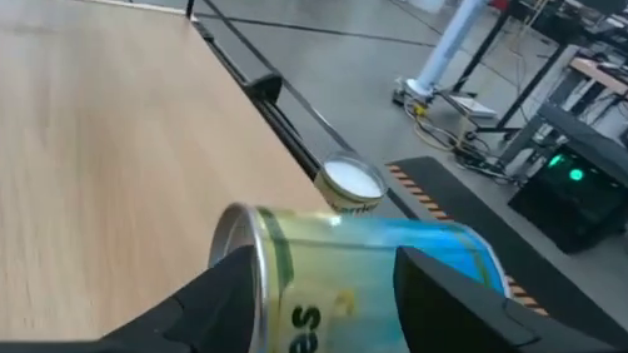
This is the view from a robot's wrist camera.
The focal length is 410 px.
Q1. Give me the difference in range between the spot at pixel [113, 19] and the spot at pixel [278, 317], the first being farther. Answer in mm. A rough figure will do.
A1. 236

Q2. Between the spot at pixel [78, 1] and the can at [365, 299], which is nearer the lens?
A2. can at [365, 299]

Q3. 6000 mm: is the spot at pixel [604, 178] farther than that from the camera? Reply YES or NO.
A3. NO

Q4. What distance is there between the spot at pixel [113, 19] and the can at [365, 299]? Answer in mm. A rough figure will do.
A4. 337

Q5. I need the actual distance from the spot at pixel [607, 197] to the spot at pixel [604, 178], not the on-screen one. Answer in mm. A rough figure will do.
A5. 108

Q6. From the camera, how far is the spot at pixel [607, 197]? Answer in mm. A rough figure will do.
A6. 2393

Q7. How far is the spot at pixel [193, 306] from where the picture was taken? Answer in mm. A rough figure will do.
A7. 68

Q8. How far does the camera sit from the spot at pixel [573, 267]? Answer in mm. A rough figure will do.
A8. 2317

